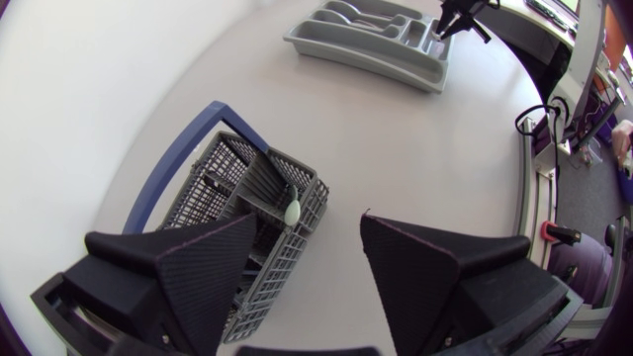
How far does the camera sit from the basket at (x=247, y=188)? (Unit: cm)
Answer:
25.1 cm
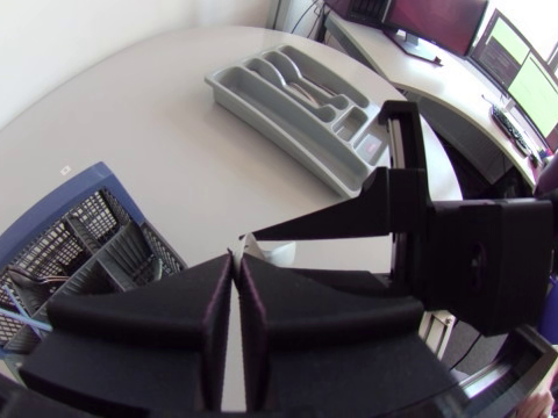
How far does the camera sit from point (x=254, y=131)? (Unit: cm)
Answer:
47.5 cm
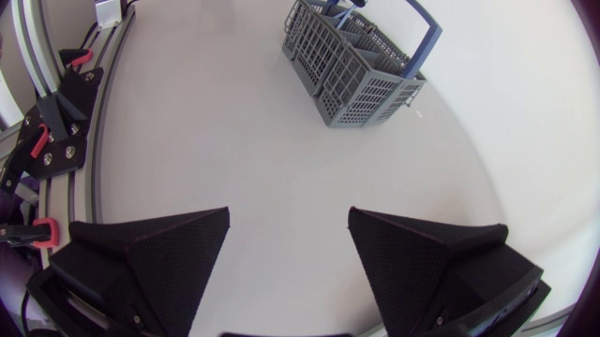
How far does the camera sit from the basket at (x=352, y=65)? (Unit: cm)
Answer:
23.3 cm
